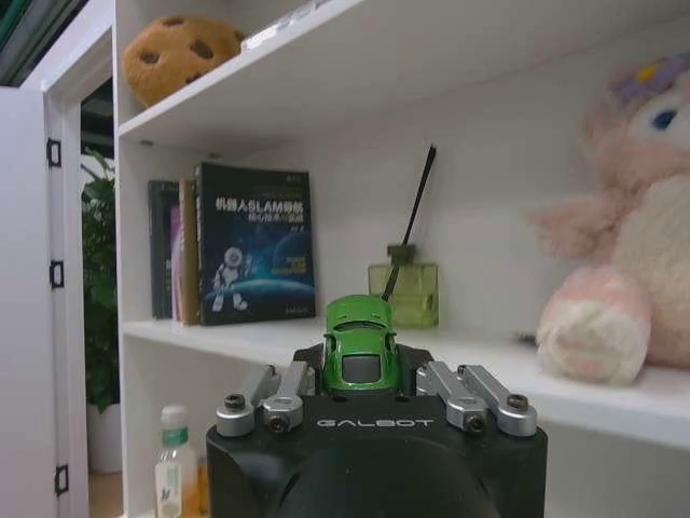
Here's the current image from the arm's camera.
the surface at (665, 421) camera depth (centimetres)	23
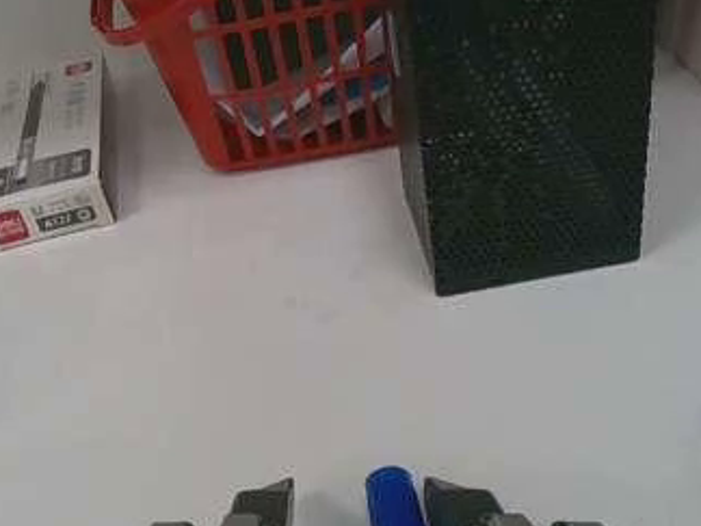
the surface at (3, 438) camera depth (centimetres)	27
